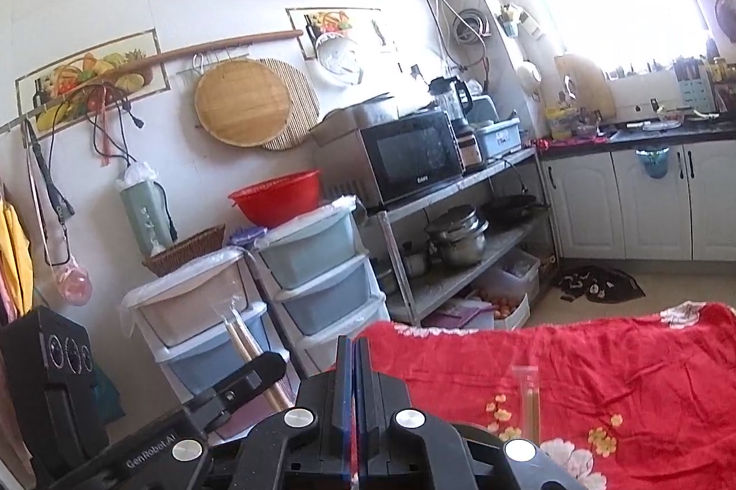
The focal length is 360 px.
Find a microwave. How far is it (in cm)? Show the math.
Position in the image: (385, 163)
Opposite edges: (378, 124), (398, 200)
Size in pixels = sqrt((398 - 378)**2 + (200 - 124)**2) = 79 px
Actual size ~ 26.0 cm
Distance = focal length * actual size / size in pixels = 360 * 26.0 / 79 = 118.5 cm
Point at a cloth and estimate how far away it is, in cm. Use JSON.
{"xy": [613, 387], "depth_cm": 36.9}
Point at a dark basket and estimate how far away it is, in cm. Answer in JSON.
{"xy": [209, 241], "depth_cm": 91.5}
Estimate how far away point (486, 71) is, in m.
1.875
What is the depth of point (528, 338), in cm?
57.3
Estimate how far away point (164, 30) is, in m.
1.004
